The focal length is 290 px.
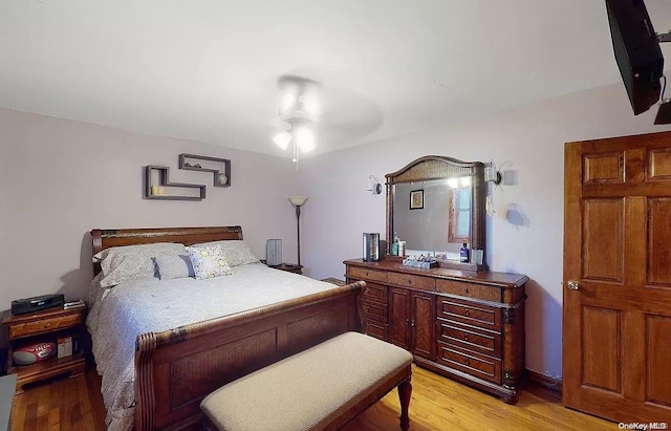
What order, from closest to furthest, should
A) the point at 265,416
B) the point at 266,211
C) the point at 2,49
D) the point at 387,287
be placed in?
the point at 265,416
the point at 2,49
the point at 387,287
the point at 266,211

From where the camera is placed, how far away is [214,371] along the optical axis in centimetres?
159

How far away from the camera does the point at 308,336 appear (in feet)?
6.70

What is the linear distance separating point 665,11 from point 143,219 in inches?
172

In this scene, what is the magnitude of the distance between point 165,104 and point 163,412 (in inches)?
91.0

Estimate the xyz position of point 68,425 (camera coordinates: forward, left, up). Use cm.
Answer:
(192, 178, -140)

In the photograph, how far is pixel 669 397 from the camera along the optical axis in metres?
1.77

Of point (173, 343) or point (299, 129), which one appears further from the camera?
point (299, 129)

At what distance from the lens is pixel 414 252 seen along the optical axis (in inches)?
127

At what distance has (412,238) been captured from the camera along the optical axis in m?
3.24

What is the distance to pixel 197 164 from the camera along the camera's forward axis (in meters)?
3.69

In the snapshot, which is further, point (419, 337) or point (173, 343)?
point (419, 337)

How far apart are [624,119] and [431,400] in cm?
251

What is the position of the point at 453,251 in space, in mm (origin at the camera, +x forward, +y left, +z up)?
(2885, -1185, -358)

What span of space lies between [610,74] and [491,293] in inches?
68.8

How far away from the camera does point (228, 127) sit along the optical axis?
3.15 meters

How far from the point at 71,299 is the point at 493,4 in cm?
409

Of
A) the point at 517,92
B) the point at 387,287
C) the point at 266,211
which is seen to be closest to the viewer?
the point at 517,92

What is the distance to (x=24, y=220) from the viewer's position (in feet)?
8.63

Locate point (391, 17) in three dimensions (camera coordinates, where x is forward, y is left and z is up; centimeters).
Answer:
(144, -28, 99)

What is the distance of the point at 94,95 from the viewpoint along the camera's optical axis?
2.32 meters

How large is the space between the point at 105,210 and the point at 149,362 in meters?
2.42

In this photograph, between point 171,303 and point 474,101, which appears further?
point 474,101
